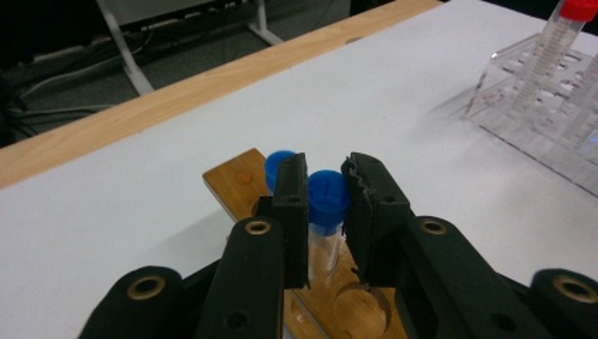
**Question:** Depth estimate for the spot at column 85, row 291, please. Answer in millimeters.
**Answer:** 212 millimeters

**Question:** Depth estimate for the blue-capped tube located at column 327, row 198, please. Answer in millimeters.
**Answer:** 90 millimeters

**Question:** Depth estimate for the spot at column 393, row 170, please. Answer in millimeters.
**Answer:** 282 millimeters

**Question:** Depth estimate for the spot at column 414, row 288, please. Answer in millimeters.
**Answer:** 69 millimeters

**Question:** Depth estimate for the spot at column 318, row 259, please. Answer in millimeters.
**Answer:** 105 millimeters

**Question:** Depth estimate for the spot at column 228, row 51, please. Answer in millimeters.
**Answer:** 1679 millimeters

